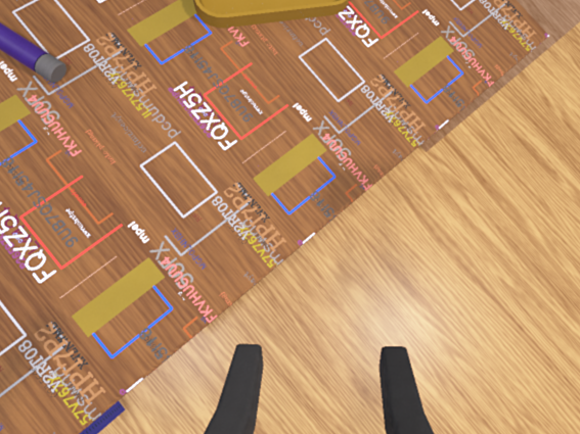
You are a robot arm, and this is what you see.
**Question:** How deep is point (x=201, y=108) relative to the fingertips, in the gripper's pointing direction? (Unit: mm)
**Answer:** 244 mm.

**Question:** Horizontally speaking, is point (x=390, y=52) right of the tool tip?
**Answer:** Yes.

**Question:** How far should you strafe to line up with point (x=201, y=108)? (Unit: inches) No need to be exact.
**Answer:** Left: 4 in.

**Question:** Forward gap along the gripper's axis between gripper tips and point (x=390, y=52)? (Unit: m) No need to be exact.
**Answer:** 0.31 m.

